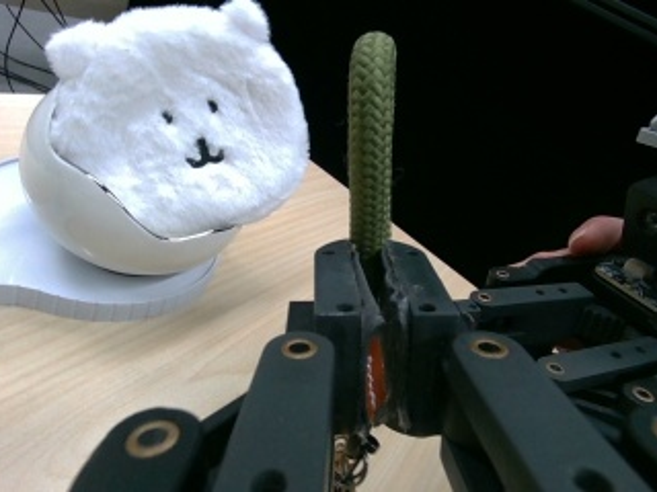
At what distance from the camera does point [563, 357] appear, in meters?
Depth: 0.131 meters.
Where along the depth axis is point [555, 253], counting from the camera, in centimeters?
Roughly 19.1 centimeters from the viewpoint.
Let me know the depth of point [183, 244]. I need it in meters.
Roughly 0.255 meters.
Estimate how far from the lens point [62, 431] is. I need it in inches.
Approximately 8.3 inches.
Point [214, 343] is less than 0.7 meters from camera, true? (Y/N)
Y
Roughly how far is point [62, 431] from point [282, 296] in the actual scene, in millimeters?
Estimated: 180 millimeters.
